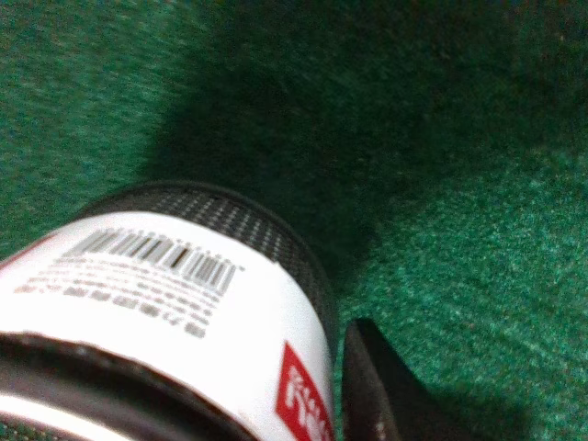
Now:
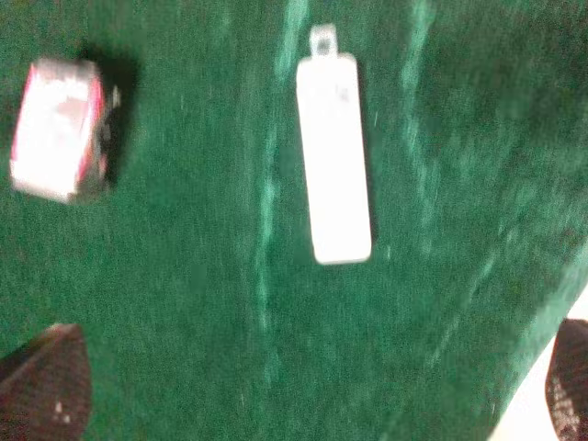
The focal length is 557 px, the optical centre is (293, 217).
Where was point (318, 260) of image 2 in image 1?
out of view
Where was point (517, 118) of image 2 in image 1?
out of view
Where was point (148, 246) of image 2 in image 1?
out of view
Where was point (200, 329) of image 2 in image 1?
out of view
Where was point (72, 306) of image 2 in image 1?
out of view
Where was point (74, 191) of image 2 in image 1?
out of view
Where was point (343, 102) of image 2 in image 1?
out of view
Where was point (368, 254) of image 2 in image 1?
out of view
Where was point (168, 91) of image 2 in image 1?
out of view
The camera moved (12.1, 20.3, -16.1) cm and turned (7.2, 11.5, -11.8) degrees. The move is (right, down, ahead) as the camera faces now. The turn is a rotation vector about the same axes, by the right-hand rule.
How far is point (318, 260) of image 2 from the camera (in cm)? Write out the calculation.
Same point in image 1: out of view, so can't triangulate
Depth ≈ 36.8 cm
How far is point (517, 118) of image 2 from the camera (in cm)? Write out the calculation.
Same point in image 1: out of view, so can't triangulate
Depth ≈ 34.9 cm
